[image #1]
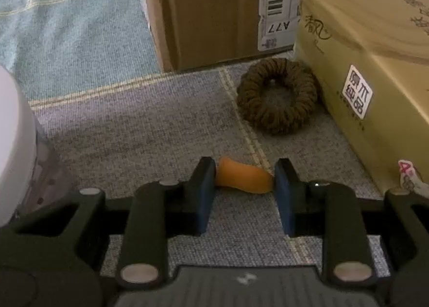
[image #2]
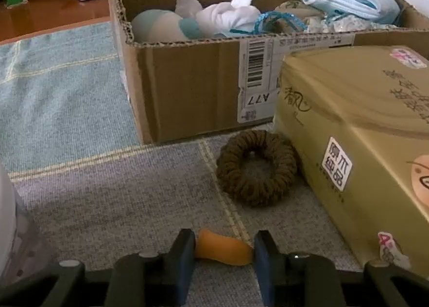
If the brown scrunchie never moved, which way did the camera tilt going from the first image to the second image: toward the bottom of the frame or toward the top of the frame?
toward the top of the frame

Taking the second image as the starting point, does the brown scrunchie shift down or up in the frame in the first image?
up

